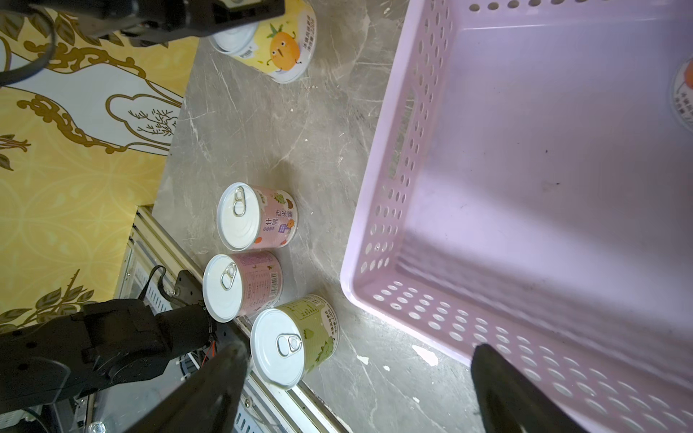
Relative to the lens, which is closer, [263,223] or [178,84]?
[263,223]

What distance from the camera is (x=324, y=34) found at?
31.3cm

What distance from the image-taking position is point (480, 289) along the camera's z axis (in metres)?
0.218

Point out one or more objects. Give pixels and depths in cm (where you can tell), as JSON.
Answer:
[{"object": "pink can", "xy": [277, 221], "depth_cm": 28.8}, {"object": "green can", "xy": [311, 330], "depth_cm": 24.6}, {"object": "basket", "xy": [375, 187], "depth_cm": 18.4}, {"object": "orange-labelled can", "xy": [684, 93]}]

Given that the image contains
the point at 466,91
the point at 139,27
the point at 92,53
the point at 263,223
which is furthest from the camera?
the point at 92,53

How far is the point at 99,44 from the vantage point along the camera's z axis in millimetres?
385

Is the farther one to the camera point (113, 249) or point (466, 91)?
point (113, 249)

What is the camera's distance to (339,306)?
285 millimetres

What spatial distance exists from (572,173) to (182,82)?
616 millimetres

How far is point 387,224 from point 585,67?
0.192 m

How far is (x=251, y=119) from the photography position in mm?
370

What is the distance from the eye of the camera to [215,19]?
152mm

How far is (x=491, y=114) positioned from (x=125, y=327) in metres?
0.443

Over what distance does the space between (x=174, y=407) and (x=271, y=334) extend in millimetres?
199

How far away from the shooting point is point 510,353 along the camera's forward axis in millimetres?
164

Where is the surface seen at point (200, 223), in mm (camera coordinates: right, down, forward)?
(-261, 9, 417)

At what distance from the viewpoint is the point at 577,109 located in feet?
0.629

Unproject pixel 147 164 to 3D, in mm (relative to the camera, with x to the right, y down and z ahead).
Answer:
(-420, -102, 498)
